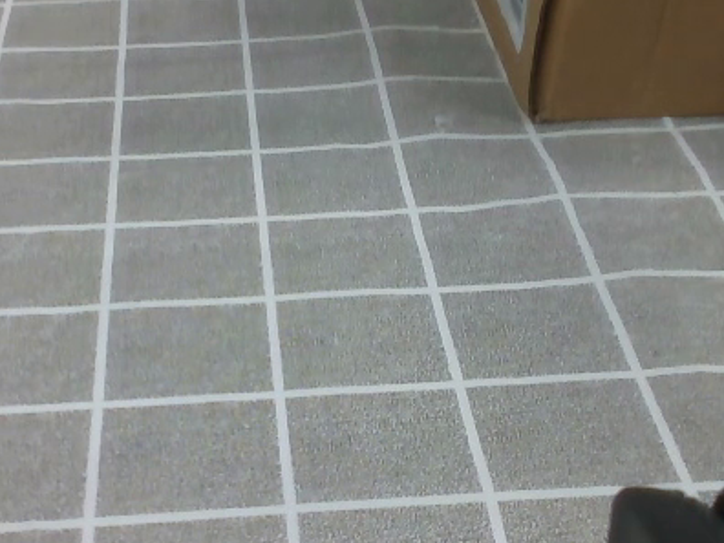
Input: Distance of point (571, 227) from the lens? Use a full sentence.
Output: The distance between the camera and point (571, 227) comes out to 0.36 meters.
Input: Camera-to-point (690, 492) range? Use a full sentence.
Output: The picture puts point (690, 492) at a depth of 0.28 meters.
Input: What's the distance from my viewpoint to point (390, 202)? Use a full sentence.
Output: Point (390, 202) sits 0.37 meters from the camera.
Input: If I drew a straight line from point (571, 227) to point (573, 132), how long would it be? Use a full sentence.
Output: A string stretched from point (571, 227) to point (573, 132) would measure 0.06 meters.
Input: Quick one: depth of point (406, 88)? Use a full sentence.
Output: Point (406, 88) has a depth from the camera of 0.42 meters.
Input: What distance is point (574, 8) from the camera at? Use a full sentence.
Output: Point (574, 8) sits 0.37 meters from the camera.
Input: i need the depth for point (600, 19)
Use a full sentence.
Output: From where the picture was taken, point (600, 19) is about 0.38 meters away.
